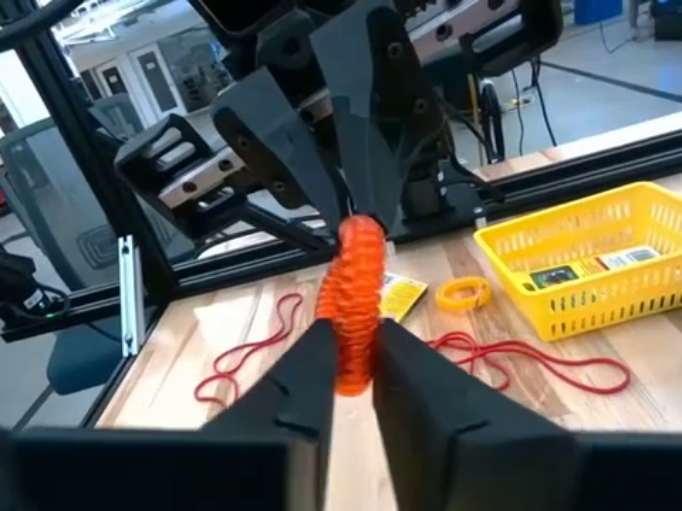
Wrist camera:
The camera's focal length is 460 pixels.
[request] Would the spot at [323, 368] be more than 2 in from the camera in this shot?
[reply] yep
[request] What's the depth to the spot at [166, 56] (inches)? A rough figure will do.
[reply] approx. 148 in
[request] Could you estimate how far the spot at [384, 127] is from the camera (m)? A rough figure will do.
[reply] approx. 0.16 m
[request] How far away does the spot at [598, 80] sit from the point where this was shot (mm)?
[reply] approx. 3682 mm
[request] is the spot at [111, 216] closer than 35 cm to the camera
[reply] nope
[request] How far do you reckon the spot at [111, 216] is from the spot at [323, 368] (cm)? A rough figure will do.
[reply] approx. 56 cm
